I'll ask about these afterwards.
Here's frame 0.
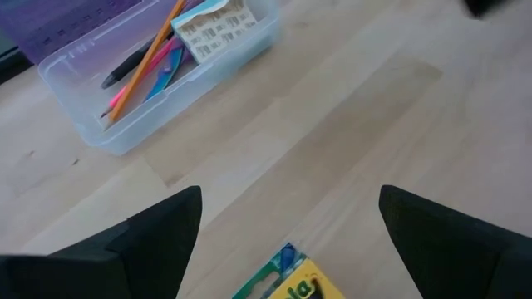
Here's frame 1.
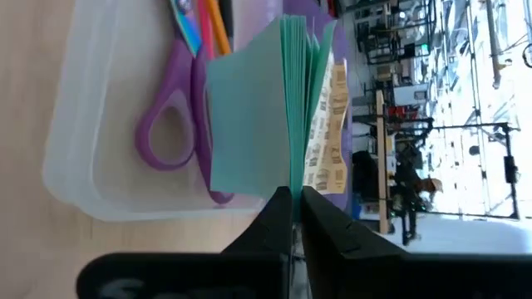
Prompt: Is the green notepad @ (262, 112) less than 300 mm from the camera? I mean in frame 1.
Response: Yes

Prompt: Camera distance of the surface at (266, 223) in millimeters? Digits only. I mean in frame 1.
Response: 72

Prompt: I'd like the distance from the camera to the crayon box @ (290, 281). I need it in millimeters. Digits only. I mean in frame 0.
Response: 156

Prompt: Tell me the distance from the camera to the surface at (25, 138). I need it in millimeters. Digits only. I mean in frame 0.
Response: 264

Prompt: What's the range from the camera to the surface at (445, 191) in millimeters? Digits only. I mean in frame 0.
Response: 197

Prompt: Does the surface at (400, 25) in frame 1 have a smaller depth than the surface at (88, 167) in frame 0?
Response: No

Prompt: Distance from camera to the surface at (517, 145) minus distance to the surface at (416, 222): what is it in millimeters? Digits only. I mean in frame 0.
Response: 123

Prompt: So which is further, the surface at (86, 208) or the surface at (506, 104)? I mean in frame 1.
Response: surface at (506, 104)

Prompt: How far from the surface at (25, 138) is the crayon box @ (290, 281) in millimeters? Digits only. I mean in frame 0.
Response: 290

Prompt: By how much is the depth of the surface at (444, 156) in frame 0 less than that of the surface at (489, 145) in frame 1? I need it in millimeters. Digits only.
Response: 2619

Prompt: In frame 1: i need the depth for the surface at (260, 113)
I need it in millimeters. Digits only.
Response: 123

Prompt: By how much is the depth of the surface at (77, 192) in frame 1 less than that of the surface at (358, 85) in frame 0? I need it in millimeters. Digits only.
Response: 140

